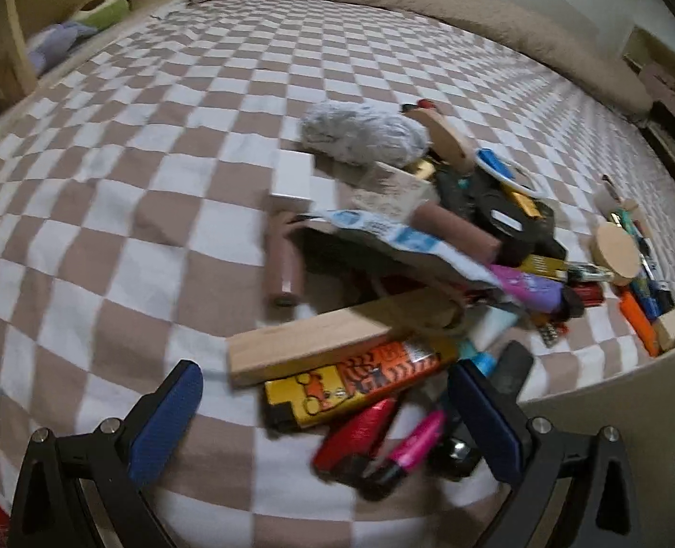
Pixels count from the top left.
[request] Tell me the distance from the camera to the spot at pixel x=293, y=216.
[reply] About 13.4 centimetres.
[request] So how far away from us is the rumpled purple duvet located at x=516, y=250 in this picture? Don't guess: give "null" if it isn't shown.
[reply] null
